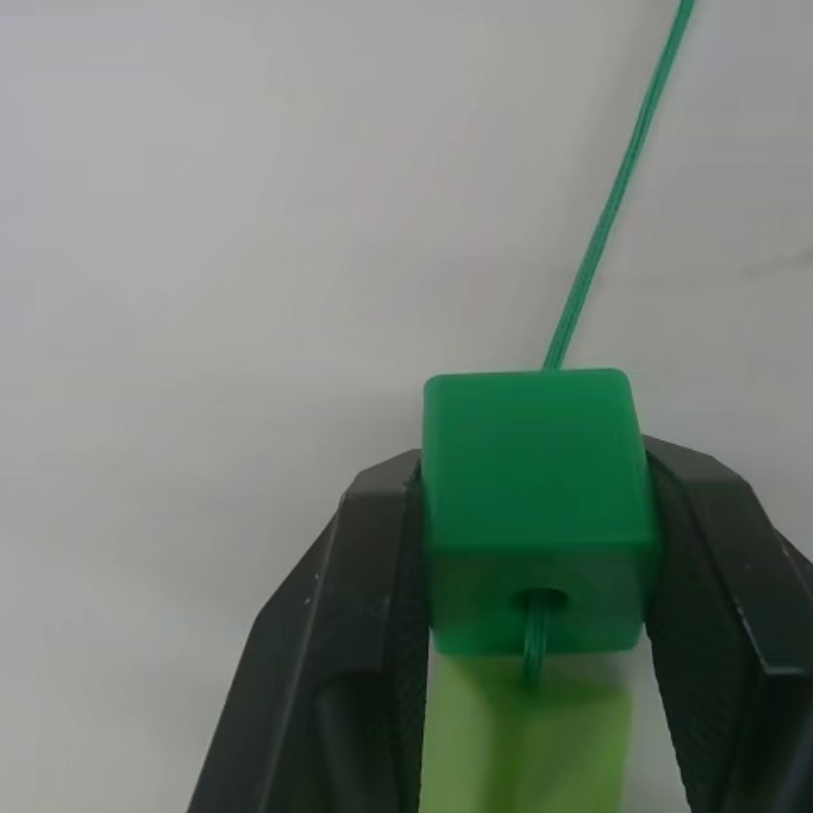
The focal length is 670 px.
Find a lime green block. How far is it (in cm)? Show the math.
Location: (534, 473)
Opposite edges: (425, 516), (652, 508)
Span in pixels = √((652 − 425)² + (516 − 508)²) = 227 px
Actual span ≈ 2.7 cm
Distance from the camera = focal length × actual span ÷ span in pixels = 670 × 2.7 ÷ 227 = 8.0 cm
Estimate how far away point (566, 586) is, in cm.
8.1
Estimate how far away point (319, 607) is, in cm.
6.3
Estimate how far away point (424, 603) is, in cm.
8.0
